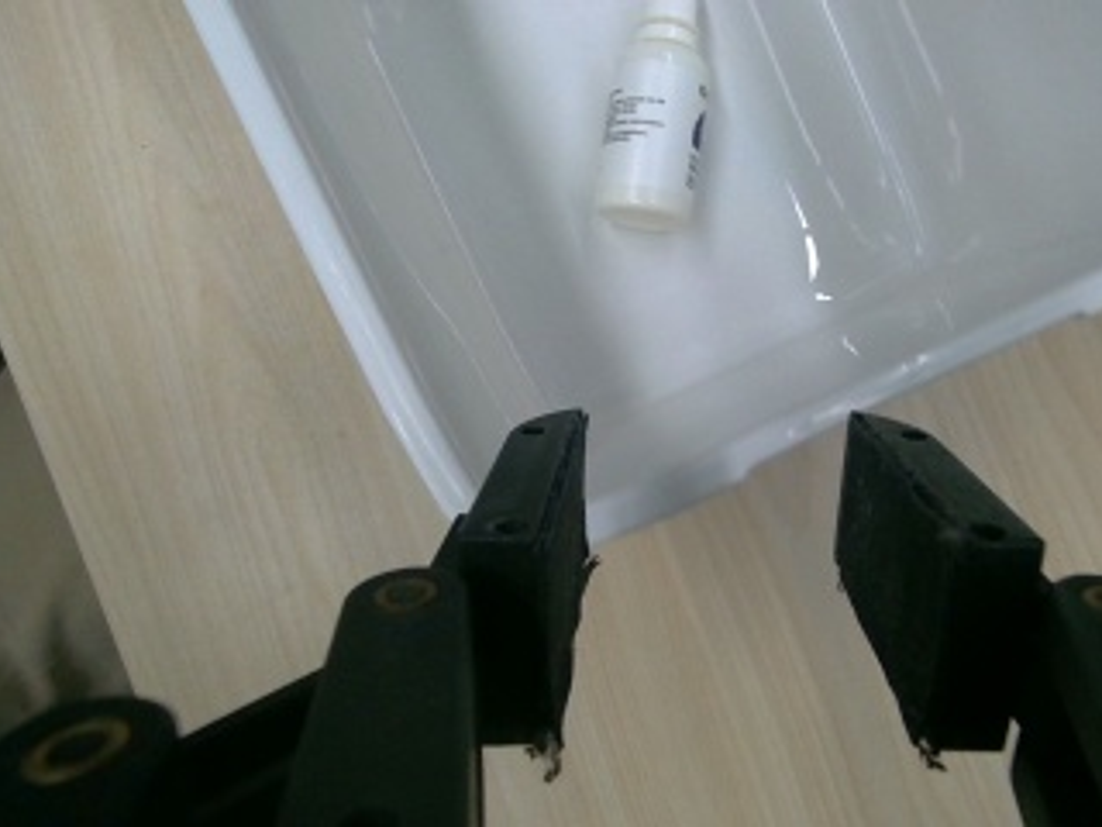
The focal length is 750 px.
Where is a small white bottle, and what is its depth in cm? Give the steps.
Position in the image: (659, 94)
Opposite edges: (610, 108), (703, 119)
Span in pixels = sqrt((703 - 610)**2 + (119 - 108)**2) = 94 px
Actual span ~ 2.9 cm
Depth = focal length * actual span / span in pixels = 750 * 2.9 / 94 = 23.1 cm
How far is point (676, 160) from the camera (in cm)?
23.0
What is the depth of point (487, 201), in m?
0.254
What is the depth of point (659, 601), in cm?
27.3
